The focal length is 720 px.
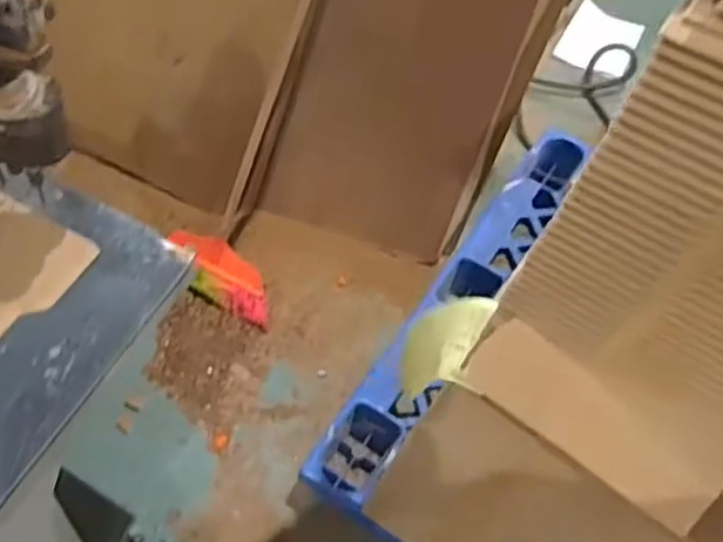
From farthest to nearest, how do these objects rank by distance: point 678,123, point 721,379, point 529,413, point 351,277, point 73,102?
point 351,277
point 73,102
point 529,413
point 721,379
point 678,123

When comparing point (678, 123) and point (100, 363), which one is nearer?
point (678, 123)

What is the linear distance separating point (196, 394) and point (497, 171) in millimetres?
1189

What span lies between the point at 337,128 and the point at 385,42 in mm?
252

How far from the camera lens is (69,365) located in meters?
0.754

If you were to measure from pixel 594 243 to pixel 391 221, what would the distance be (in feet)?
4.346

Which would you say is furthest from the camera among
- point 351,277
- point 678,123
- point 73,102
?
point 351,277

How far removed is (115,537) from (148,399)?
33.0 cm

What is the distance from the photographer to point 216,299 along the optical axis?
1754mm

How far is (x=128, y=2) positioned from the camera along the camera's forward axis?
167.5cm

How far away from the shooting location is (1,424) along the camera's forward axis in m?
0.704

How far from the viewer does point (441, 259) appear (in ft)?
6.444

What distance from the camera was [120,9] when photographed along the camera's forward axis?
167.1 centimetres

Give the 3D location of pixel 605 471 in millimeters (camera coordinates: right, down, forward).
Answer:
(239, 208, 805)

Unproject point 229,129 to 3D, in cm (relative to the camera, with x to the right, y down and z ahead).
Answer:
(-35.6, -37.2, 186.9)

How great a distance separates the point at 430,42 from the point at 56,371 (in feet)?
4.914

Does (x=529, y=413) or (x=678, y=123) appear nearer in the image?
(x=678, y=123)

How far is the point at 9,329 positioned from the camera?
0.765 m

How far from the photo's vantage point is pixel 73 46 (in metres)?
1.656

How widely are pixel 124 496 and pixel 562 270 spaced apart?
3.750 ft

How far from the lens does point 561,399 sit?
80.8 centimetres

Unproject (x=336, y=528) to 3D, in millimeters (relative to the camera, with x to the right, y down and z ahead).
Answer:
(-59, 514, 1435)

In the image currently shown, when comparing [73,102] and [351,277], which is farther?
[351,277]
